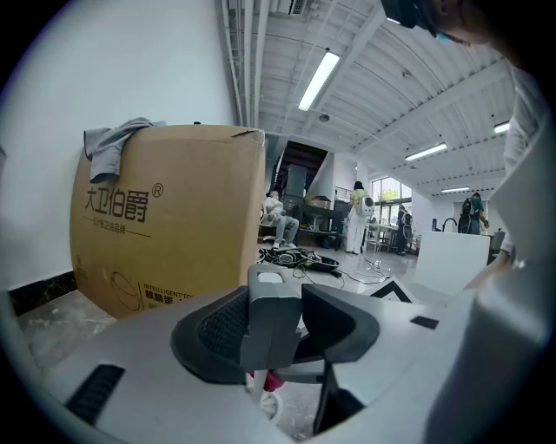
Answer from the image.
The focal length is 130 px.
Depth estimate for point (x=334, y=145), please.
308 cm.

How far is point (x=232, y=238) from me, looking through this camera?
29 cm.

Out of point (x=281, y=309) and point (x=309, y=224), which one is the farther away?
Point (x=309, y=224).

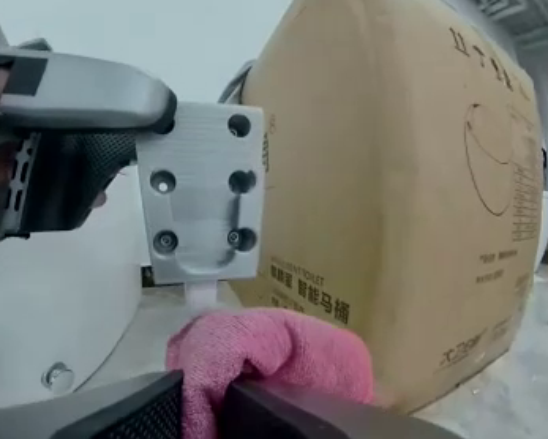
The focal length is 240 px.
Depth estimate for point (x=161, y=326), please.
57 cm.

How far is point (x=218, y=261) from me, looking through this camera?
12 cm.

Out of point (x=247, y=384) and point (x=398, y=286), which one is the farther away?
Point (x=398, y=286).

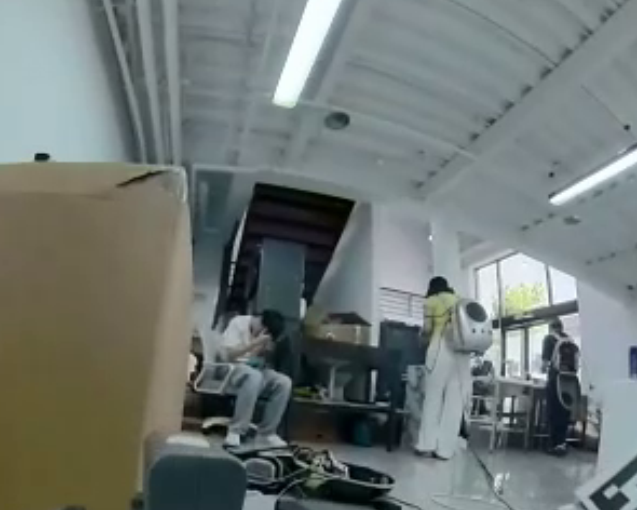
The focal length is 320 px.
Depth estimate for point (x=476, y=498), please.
134 cm.

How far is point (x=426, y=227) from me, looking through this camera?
478 cm.

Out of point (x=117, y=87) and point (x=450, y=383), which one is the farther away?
Point (x=450, y=383).

